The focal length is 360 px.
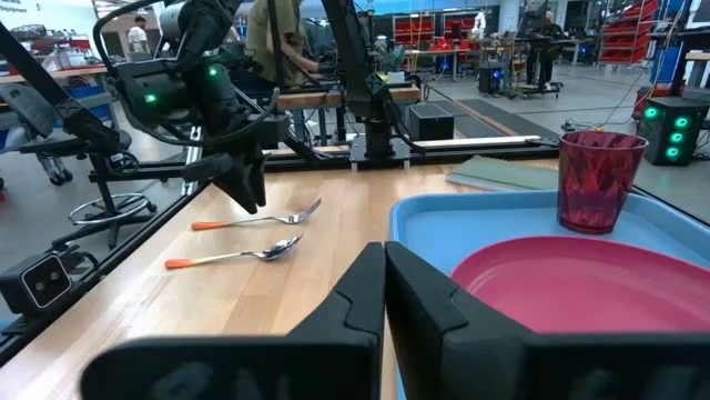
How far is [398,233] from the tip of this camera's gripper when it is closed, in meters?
0.34

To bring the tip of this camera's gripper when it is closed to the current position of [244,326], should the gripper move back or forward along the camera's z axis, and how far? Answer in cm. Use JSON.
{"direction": "forward", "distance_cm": 22.7}

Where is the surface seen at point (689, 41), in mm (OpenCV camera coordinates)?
(3088, -1444, 3282)

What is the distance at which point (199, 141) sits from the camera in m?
0.42

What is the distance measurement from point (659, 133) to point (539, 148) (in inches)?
119.18

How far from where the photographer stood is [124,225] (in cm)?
220.2

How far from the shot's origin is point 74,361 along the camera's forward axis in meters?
0.31

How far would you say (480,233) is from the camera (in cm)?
46.9

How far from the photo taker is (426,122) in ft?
7.49

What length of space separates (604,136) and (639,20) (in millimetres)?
5249

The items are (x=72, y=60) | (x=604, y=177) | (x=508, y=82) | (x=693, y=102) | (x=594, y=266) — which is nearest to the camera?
(x=594, y=266)

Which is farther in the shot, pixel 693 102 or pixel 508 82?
pixel 508 82

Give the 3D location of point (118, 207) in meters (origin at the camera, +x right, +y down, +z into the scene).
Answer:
(-1.530, 0.054, 2.308)

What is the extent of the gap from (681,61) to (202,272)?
14.775 feet

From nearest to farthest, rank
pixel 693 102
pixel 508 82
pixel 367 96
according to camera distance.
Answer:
pixel 367 96 < pixel 693 102 < pixel 508 82

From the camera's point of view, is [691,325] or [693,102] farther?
[693,102]

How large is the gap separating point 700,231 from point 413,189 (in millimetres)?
369

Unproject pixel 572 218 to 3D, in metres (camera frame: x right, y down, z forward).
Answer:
(0.289, 0.026, 0.472)

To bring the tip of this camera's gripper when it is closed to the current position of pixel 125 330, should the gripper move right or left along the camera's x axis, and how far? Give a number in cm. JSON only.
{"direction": "left", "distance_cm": 22.9}

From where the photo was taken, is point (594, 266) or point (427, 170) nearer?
point (594, 266)

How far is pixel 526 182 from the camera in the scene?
608 millimetres

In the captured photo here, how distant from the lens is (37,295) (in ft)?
1.14

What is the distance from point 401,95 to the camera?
5.712ft

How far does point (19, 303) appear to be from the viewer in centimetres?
34.2

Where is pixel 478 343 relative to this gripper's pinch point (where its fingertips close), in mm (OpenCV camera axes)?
(7, 2, -60)

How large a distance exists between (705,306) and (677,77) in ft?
13.86

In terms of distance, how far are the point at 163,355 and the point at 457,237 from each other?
1.505 feet
